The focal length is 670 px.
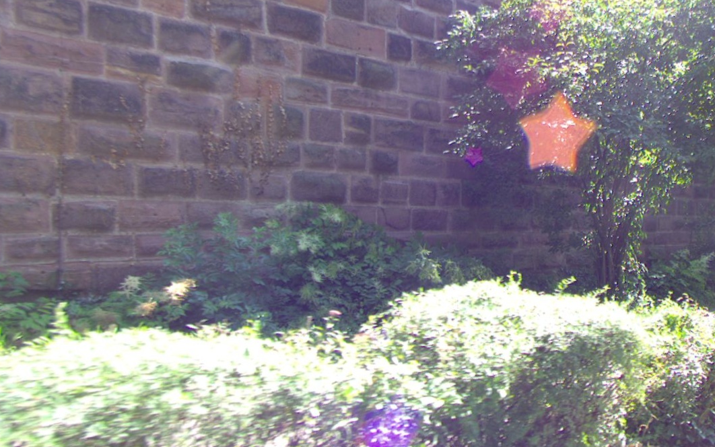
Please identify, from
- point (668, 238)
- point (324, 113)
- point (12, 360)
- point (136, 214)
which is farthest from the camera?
point (668, 238)

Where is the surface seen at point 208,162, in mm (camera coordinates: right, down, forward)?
(-1826, -729, 8552)

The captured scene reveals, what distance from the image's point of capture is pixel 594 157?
9.75 meters

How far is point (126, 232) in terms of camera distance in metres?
8.03

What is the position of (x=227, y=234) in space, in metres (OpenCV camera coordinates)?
(-1.47, 0.12, 7.86)

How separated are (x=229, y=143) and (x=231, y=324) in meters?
2.54

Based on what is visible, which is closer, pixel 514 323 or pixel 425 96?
pixel 514 323

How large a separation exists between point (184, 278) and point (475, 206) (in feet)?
18.2

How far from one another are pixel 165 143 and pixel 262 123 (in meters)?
1.35

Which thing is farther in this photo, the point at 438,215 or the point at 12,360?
the point at 438,215

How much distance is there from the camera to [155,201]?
8202 mm

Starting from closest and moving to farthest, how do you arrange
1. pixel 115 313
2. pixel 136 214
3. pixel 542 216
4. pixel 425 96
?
pixel 115 313 → pixel 136 214 → pixel 425 96 → pixel 542 216

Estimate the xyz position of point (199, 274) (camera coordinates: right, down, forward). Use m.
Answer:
(-1.70, 0.55, 7.51)

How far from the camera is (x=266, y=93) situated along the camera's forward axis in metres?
9.06

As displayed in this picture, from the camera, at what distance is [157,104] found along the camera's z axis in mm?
8175

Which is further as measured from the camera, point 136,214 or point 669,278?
point 669,278

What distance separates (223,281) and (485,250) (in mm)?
4022

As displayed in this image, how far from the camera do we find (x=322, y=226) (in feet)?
30.1

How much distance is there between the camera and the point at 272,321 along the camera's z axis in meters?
7.34

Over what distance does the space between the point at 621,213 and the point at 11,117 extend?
847 cm

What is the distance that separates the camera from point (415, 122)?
1048 centimetres

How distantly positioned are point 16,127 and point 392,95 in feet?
16.7

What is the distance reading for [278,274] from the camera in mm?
7906
